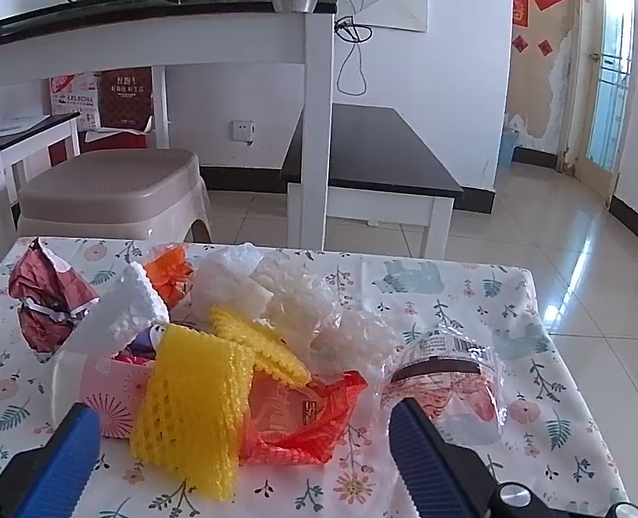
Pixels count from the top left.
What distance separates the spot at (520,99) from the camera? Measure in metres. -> Approx. 2.771 metres
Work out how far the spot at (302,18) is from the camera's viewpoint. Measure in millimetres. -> Approx. 550 millimetres
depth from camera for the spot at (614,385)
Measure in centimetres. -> Approx. 102.5 centimetres
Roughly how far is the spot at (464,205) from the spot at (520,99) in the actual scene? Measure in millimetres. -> Approx. 1444 millimetres
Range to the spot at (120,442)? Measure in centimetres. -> Approx. 21.5 centimetres
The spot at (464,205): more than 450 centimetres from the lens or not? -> No
